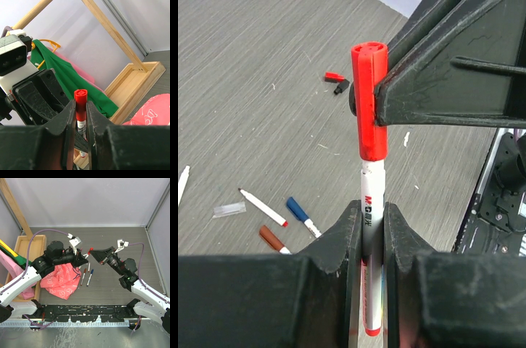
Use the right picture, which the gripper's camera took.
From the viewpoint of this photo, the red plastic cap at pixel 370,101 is 99 mm away.
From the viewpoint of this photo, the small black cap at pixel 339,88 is 510 mm away.
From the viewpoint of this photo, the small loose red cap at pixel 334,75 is 514 mm away.
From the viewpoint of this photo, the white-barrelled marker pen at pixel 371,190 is 115 mm away.
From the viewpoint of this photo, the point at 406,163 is 491 mm away.
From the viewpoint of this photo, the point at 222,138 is 448 mm away.
